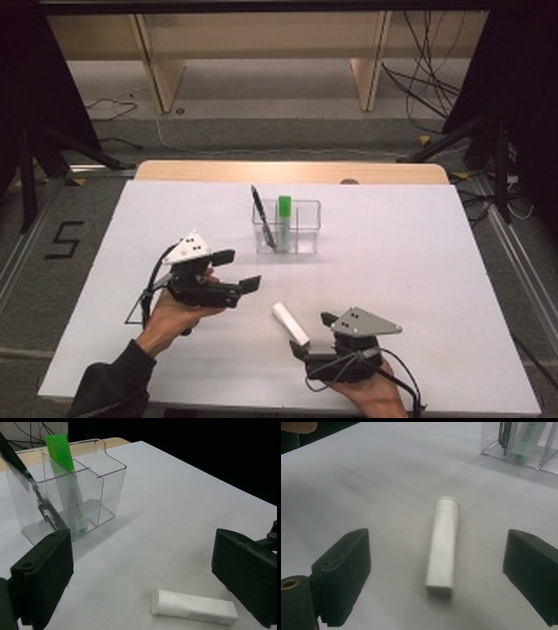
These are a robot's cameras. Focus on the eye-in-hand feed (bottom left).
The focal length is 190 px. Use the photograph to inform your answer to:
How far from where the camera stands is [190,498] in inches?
15.65

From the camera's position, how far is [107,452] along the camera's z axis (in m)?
0.47

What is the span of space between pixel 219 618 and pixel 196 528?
161 millimetres

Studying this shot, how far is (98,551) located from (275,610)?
0.20 m

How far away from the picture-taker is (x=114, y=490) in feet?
0.82

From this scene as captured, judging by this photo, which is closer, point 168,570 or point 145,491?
point 168,570

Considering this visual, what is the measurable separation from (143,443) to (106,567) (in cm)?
47.8

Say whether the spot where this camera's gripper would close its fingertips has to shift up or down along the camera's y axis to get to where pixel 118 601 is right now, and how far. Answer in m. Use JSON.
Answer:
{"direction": "down", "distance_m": 0.073}

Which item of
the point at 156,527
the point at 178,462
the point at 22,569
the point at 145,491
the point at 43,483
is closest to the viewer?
the point at 22,569

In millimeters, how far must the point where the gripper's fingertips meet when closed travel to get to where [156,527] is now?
194

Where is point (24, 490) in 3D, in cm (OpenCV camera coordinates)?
(-10.7, -3.3, 16.9)

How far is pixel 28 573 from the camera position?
0.196ft

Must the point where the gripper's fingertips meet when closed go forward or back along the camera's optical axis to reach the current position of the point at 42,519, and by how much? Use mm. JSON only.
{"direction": "forward", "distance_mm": 70}

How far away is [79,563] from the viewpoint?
0.727ft

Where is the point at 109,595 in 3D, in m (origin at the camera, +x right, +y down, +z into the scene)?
(-0.032, 0.075, 0.202)

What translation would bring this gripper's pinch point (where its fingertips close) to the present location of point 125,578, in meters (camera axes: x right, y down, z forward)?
(-0.018, 0.054, 0.108)

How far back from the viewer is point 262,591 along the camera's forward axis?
73 millimetres

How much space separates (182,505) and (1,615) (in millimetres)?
354

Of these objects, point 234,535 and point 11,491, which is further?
point 11,491

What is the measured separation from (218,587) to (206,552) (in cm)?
5.9

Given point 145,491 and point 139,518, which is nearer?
point 139,518

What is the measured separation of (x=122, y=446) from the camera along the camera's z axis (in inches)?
20.99

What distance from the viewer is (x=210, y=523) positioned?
348 millimetres

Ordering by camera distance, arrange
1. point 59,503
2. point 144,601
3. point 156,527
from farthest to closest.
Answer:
point 156,527, point 144,601, point 59,503

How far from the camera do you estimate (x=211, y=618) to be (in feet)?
0.65

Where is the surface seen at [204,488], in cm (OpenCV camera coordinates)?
(15.2, -8.8, 44.8)
